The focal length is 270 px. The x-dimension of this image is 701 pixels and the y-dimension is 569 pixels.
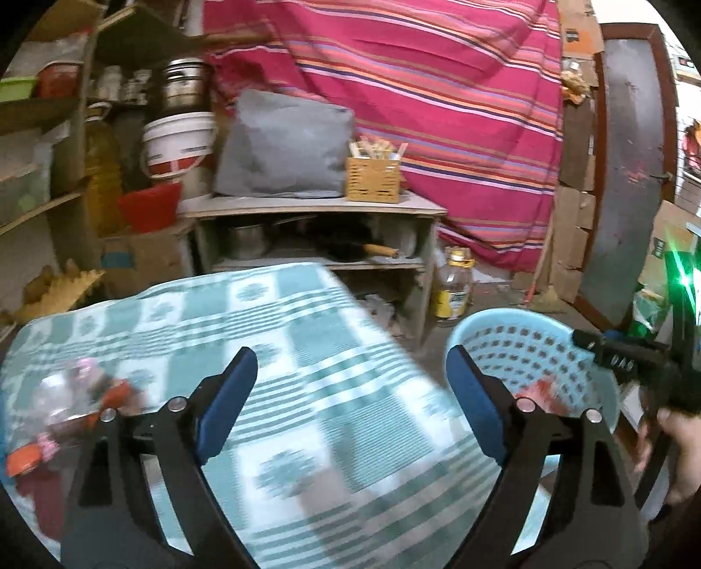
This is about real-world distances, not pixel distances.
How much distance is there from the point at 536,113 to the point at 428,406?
152.3 centimetres

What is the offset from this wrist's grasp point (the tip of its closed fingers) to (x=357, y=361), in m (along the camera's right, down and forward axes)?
(0.008, 0.057, 0.157)

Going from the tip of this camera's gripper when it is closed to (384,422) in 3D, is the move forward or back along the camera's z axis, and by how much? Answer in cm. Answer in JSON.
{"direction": "forward", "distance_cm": 8.7}

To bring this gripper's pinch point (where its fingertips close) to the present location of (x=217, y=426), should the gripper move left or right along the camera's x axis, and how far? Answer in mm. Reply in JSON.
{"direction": "left", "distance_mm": 42}

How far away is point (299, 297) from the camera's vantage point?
0.407m

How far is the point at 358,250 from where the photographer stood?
32.38 inches

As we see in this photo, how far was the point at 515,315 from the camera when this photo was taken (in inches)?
13.62

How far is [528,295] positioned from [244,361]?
1620mm

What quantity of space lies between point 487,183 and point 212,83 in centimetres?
127.2

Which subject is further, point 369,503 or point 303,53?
point 303,53

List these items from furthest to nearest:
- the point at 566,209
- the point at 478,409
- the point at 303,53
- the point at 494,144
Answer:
the point at 566,209
the point at 494,144
the point at 303,53
the point at 478,409

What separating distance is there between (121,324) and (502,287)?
1768 millimetres

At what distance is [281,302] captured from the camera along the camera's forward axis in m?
0.396

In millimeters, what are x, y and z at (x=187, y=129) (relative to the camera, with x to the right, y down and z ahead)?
(-568, -517, 712)

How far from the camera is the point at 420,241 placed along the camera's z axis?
33.90 inches

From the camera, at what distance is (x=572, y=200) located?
1.187 metres

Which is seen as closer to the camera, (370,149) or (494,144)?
(370,149)

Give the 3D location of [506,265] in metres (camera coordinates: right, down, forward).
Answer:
(0.899, -0.075, 1.385)

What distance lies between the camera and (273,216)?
89.3 centimetres

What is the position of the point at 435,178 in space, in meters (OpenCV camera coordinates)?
(0.365, -0.428, 1.073)

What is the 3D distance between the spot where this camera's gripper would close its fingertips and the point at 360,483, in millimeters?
127

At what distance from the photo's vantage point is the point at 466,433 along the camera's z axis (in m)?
0.195

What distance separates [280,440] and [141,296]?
35.3 cm

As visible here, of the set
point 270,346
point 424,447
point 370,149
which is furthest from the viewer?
point 370,149

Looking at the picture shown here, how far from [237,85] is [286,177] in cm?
58.5

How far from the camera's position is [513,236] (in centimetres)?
127.3

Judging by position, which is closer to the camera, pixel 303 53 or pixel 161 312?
pixel 161 312
